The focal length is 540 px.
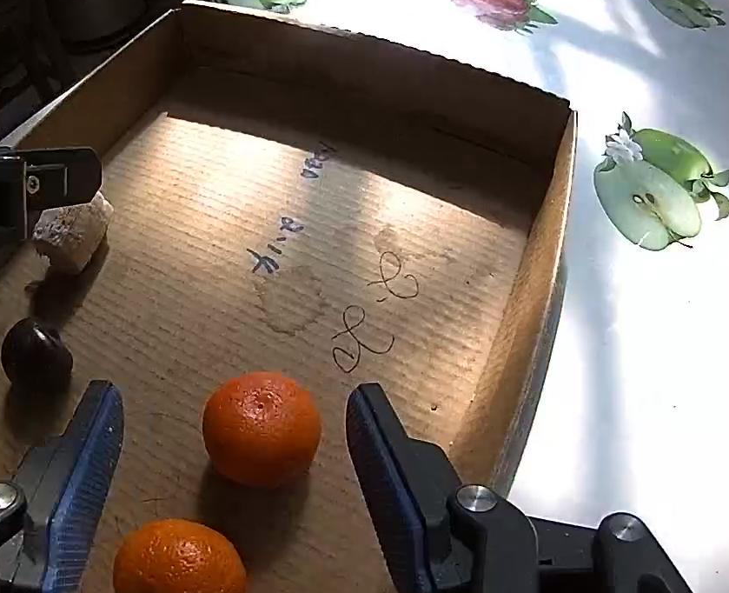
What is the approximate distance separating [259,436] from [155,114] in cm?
18.0

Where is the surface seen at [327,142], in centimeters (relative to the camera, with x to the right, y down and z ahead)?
(-1.5, -6.8, 22.9)

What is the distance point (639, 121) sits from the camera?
257 mm

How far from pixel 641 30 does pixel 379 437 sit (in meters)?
0.362

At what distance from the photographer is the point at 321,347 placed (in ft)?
0.586

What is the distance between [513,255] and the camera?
204 mm

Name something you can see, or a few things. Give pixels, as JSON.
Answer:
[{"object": "cardboard box", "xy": [519, 263]}]

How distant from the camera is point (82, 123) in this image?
20.8 centimetres

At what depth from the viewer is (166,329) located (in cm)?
17.9

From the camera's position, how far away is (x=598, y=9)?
0.325 m

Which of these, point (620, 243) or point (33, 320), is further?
point (620, 243)

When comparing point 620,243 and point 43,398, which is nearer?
point 43,398

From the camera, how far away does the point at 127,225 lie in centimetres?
20.2

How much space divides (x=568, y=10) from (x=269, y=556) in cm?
37.0

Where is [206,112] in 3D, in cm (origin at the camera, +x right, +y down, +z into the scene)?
(-7.4, -8.9, 23.9)

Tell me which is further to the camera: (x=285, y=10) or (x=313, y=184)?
(x=285, y=10)

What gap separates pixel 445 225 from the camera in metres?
0.208

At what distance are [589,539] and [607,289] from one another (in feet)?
0.469
